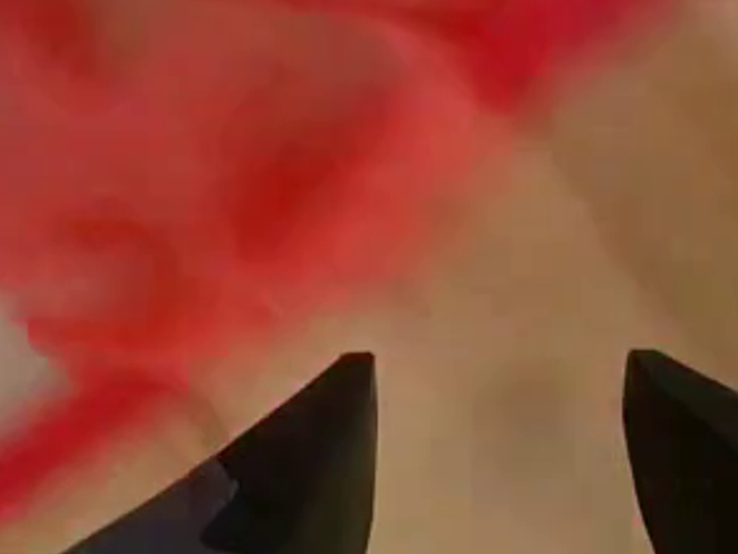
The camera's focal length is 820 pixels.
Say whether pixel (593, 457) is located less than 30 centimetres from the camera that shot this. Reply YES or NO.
YES.
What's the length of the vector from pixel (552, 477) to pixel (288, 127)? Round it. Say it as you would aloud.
Seven centimetres.
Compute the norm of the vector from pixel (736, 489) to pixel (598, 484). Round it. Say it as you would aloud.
Five centimetres.
